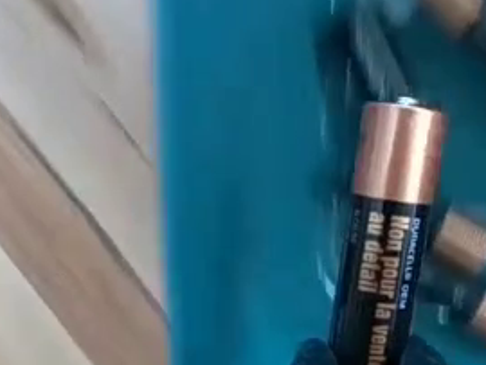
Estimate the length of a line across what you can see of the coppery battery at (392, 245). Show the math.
Actual size ≈ 1.2 cm
Edges: (345, 238), (424, 250)
Apparent size = √((424 − 345)² + (250 − 238)²) = 80 px
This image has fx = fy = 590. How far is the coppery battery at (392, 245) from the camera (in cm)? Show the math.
Distance = focal length × actual size ÷ apparent size = 590 × 1.2 ÷ 80 = 8.8 cm
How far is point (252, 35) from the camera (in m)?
0.175
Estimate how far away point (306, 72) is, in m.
0.177
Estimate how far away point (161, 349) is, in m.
0.228
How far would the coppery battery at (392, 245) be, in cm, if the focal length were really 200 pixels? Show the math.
Distance = focal length × actual size ÷ apparent size = 200 × 1.2 ÷ 80 = 3.0 cm
